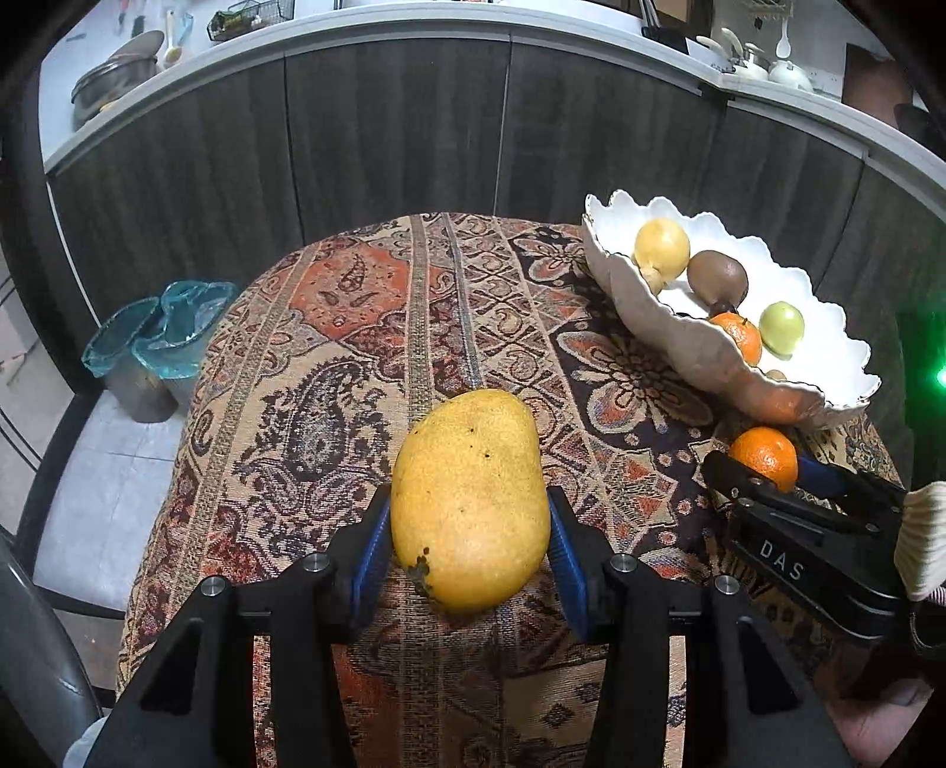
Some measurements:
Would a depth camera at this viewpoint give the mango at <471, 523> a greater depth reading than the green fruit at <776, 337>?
no
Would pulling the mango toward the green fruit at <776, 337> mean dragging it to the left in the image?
no
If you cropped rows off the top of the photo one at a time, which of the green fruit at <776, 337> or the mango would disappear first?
the green fruit
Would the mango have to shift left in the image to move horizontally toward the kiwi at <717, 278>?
no
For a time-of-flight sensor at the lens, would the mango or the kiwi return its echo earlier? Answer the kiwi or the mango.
the mango
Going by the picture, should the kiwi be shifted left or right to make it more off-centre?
right
